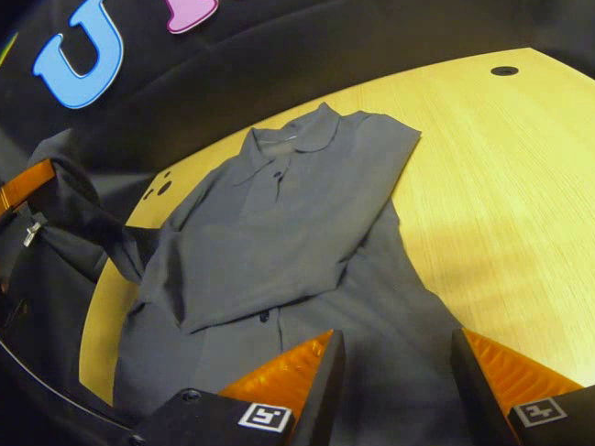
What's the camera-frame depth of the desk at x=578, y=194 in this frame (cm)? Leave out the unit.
17.4
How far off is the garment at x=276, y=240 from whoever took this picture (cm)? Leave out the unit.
31.3
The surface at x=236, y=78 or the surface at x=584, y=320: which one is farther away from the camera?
surface at x=236, y=78
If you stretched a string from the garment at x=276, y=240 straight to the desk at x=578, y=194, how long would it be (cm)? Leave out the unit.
31.2
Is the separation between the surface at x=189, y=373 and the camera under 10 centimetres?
no
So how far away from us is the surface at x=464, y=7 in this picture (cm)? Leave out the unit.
35.0
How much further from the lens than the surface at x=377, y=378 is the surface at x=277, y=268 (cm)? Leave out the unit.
9.1
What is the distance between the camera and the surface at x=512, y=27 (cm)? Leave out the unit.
35.5
